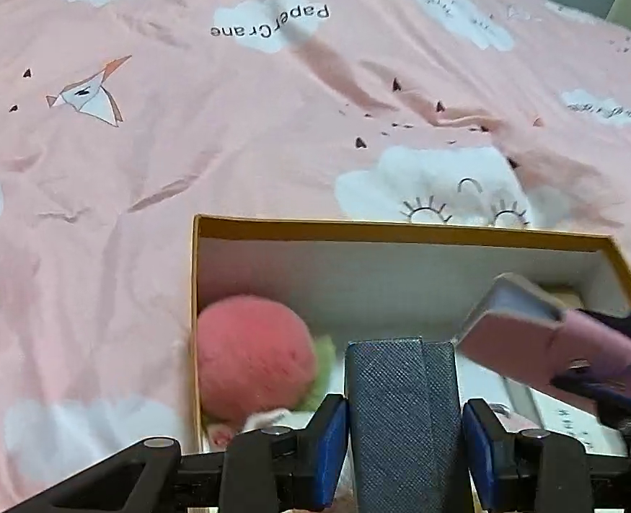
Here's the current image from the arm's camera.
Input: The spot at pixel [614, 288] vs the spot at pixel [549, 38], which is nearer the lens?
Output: The spot at pixel [614, 288] is nearer.
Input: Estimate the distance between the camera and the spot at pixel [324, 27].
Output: Its depth is about 66.2 cm.
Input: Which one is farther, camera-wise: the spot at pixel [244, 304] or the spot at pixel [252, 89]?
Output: That's the spot at pixel [252, 89].
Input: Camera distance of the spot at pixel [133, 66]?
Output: Its depth is about 56.4 cm.
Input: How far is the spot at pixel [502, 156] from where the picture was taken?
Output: The depth is 53.3 cm.
